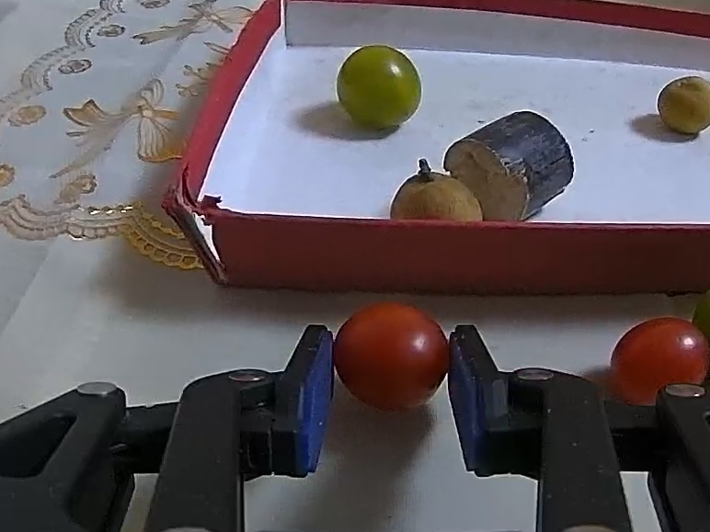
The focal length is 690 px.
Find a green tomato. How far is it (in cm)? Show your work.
Position in the image: (378, 86)
Edges: (348, 56), (409, 117)
Span in pixels = √((409 − 348)² + (117 − 56)²) = 86 px
True span ≈ 3.5 cm
Depth = focal length × true span / span in pixels = 690 × 3.5 / 86 = 28.1 cm
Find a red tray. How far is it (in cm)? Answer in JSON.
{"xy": [281, 194], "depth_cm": 25.1}
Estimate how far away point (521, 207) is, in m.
0.225
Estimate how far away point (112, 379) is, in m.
0.173
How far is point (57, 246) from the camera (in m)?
0.216
